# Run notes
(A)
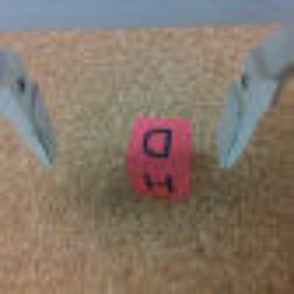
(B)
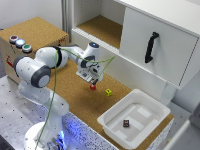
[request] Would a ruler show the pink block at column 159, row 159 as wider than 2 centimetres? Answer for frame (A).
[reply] Yep.
